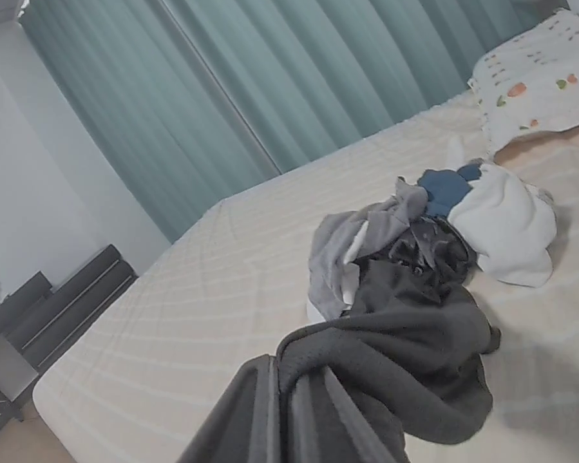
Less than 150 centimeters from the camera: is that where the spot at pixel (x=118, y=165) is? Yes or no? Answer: No
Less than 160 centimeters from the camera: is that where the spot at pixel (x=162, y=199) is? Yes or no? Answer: No
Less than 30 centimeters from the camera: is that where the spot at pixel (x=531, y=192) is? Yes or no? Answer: No
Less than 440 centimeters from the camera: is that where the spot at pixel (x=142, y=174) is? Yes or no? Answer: Yes
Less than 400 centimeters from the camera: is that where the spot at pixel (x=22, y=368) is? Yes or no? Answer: Yes
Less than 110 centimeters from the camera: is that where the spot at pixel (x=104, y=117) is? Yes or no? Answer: No
